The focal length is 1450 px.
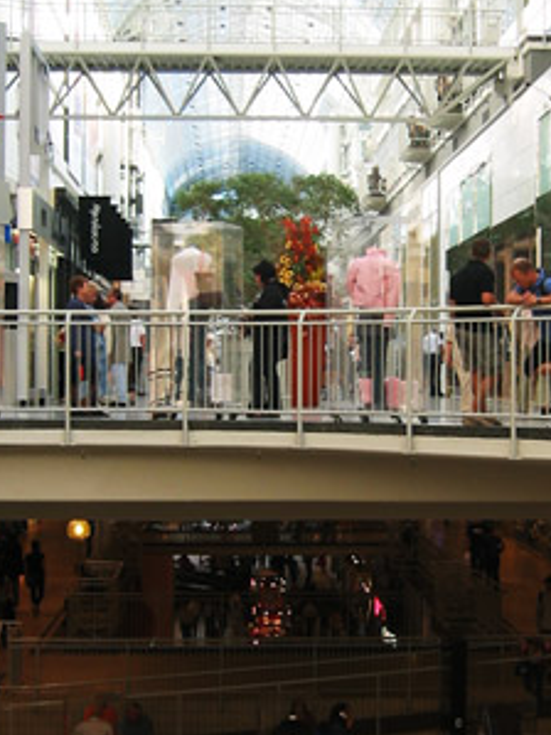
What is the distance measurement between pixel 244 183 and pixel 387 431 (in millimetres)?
45834

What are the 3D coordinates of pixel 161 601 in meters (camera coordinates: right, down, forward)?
(-2.08, 4.25, 26.37)

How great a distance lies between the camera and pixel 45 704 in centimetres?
1896

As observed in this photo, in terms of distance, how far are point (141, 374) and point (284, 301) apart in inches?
89.2

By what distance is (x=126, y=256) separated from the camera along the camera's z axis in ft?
135

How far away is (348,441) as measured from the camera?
13454 mm

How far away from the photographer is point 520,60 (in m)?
33.8

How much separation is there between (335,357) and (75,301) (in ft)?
10.2

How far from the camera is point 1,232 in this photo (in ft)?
76.6

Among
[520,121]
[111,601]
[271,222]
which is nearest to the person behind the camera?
[111,601]

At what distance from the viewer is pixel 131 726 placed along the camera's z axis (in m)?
18.8

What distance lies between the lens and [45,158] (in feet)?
102

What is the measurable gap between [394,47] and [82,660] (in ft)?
61.8

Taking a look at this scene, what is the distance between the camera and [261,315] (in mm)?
14204

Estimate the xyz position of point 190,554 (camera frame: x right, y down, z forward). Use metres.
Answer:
(-1.71, 3.77, 29.16)

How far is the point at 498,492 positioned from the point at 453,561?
40.3 feet

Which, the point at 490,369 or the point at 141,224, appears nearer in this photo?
the point at 490,369

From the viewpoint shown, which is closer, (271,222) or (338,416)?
(338,416)

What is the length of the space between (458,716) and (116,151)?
189ft

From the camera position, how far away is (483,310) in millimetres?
13380

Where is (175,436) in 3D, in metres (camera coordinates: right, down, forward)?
(-0.95, 0.66, 13.82)

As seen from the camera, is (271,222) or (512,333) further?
(271,222)

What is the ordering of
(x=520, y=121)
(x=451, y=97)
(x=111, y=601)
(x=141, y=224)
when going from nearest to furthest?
(x=111, y=601), (x=520, y=121), (x=451, y=97), (x=141, y=224)
